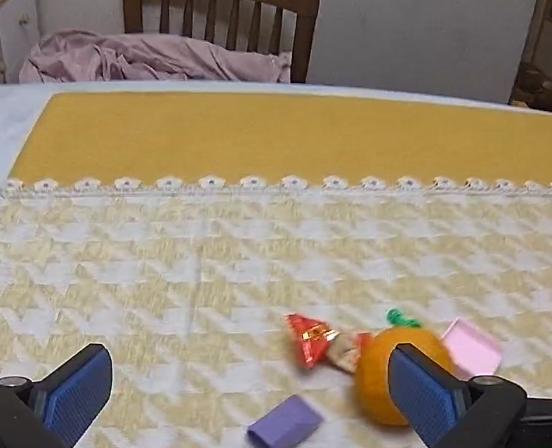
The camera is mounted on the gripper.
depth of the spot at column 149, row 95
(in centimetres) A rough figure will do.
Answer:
Roughly 55 centimetres
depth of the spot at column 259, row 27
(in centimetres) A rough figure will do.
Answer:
Roughly 108 centimetres
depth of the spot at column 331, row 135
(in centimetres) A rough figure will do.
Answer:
Roughly 52 centimetres
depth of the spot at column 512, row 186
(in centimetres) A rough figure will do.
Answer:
Roughly 48 centimetres
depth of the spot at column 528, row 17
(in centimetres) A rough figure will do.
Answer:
Roughly 127 centimetres
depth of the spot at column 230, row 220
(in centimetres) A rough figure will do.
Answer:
Roughly 40 centimetres
